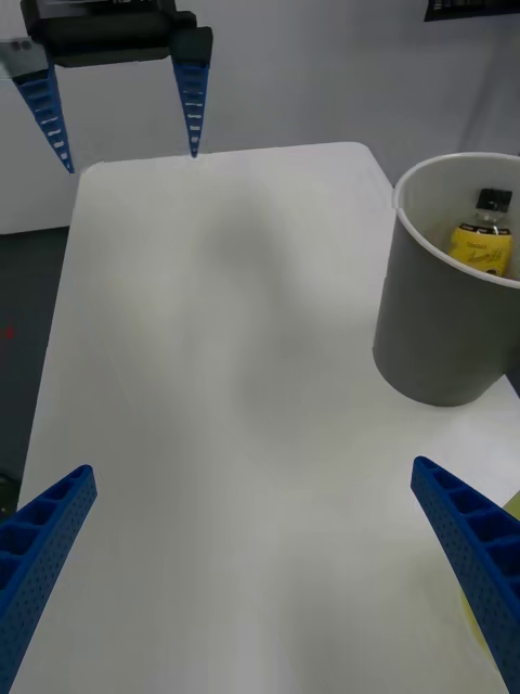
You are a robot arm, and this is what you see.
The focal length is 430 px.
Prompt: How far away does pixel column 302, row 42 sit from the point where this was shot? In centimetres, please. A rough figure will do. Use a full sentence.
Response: The distance between the lens and pixel column 302, row 42 is 154 centimetres.

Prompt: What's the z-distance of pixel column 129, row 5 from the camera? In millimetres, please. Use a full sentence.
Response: In this image, the depth of pixel column 129, row 5 is roughly 346 millimetres.

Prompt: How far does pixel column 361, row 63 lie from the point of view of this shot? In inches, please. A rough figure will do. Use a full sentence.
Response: The distance between the lens and pixel column 361, row 63 is 65 inches.

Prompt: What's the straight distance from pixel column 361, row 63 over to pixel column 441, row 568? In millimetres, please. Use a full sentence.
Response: Measured point to point, pixel column 361, row 63 and pixel column 441, row 568 are 1827 millimetres apart.

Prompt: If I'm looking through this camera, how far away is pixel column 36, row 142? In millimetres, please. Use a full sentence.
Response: The distance from the camera to pixel column 36, row 142 is 1630 millimetres.

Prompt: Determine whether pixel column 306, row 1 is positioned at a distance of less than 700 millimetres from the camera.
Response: Nope.

